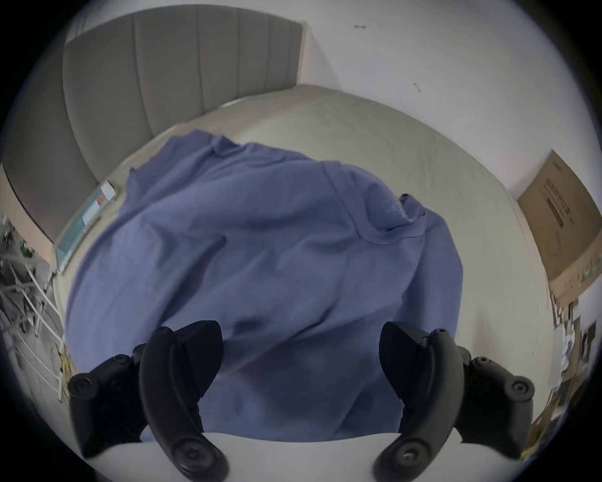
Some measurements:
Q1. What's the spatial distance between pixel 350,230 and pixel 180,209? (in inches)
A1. 6.2

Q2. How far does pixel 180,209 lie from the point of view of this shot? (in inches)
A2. 5.6

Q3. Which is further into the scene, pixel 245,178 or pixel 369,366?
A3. pixel 245,178

